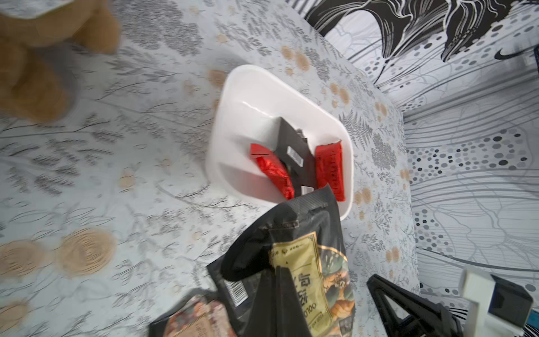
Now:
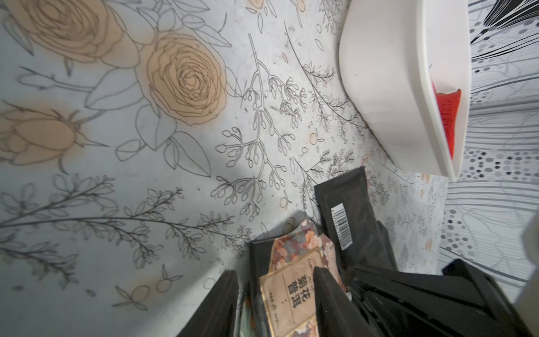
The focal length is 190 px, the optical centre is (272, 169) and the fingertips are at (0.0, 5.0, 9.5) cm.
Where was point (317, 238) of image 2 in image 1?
[206, 306]
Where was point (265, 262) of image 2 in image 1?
[160, 335]
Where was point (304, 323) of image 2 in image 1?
out of view
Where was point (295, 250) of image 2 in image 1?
[184, 321]
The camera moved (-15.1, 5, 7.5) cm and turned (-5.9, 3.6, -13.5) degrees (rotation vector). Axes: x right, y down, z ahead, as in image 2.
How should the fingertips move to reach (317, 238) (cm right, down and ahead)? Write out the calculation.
Same point in image 1: (206, 306)
Lens distortion: small
With the camera's turn undone = (206, 306) rotated by (5.9, -3.6, 13.5) degrees = (170, 262)
Shift in x = 170 − 317 = -147 px
Pixels from centre = 170 − 272 = -102 px
Depth = (focal length × move right − pixels from centre × move ahead) ÷ shift = (190 × (-15.1) − (-102) × 7.5) ÷ (-147) = (-2869 − (-765)) ÷ (-147) = -2104 ÷ (-147) = 14.3 cm
Right of the camera ≈ 3.4 cm
Down from the camera ≈ 4.8 cm
From the fingertips = (right, down, depth) − fingertips = (3.4, 4.8, 14.3) − (0.0, 5.0, 9.5) = (3.4, -0.2, 4.8) cm
Would the fingertips close on that exact spot? no
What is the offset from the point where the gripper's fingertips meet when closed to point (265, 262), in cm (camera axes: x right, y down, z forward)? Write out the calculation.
Same point in image 1: (160, 335)
Lens distortion: small
With the camera's turn undone = (160, 335) rotated by (5.9, -3.6, 13.5) degrees = (119, 280)
Shift in x = 119 − 265 = -146 px
Pixels from centre = 119 − 272 = -153 px
Depth = (focal length × move right − pixels from centre × move ahead) ÷ shift = (190 × (-15.1) − (-153) × 7.5) ÷ (-146) = (-2869 − (-1147.5)) ÷ (-146) = -1721.5 ÷ (-146) = 11.8 cm
Right of the camera ≈ -0.4 cm
Down from the camera ≈ 5.4 cm
From the fingertips = (right, down, depth) − fingertips = (-0.4, 5.4, 11.8) − (0.0, 5.0, 9.5) = (-0.4, 0.4, 2.3) cm
Would the fingertips close on that exact spot? no
